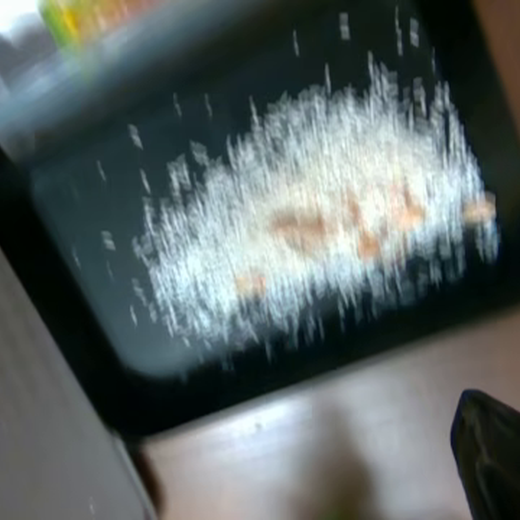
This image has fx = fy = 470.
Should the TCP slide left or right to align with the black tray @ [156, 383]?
left
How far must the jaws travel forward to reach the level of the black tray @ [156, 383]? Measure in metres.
around 0.184 metres
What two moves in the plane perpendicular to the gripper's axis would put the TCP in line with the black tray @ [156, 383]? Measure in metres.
left by 0.041 metres, down by 0.140 metres
